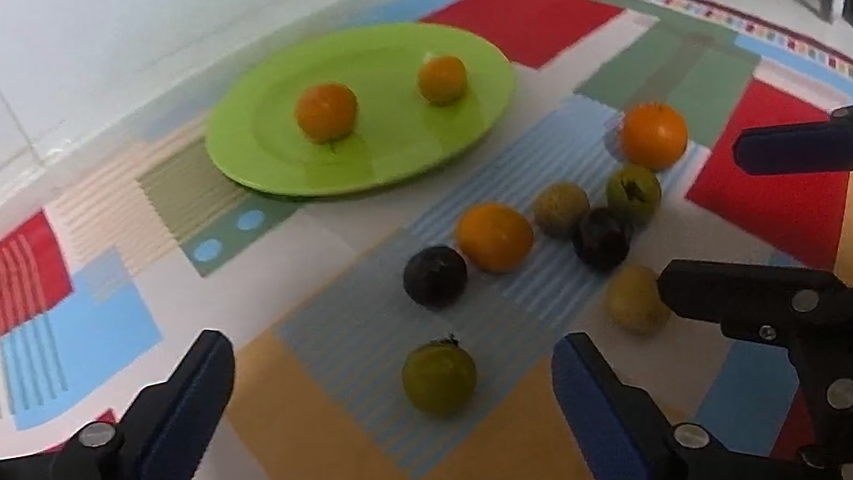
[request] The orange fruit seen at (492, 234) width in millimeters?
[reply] 33 mm.
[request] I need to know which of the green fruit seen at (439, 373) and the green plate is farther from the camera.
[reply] The green plate.
